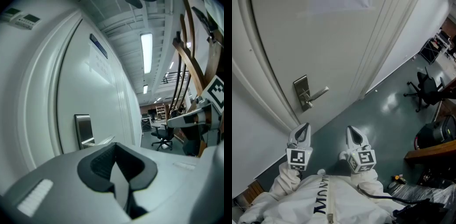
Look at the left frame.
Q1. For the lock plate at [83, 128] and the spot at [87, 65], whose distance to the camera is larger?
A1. The spot at [87, 65].

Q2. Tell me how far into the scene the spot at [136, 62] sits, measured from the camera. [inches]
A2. 60.6 in.

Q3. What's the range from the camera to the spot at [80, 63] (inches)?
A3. 10.4 in.

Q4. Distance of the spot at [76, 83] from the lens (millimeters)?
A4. 240 mm.

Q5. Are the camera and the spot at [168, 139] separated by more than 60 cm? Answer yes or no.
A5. Yes.

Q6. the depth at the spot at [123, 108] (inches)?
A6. 30.9 in.

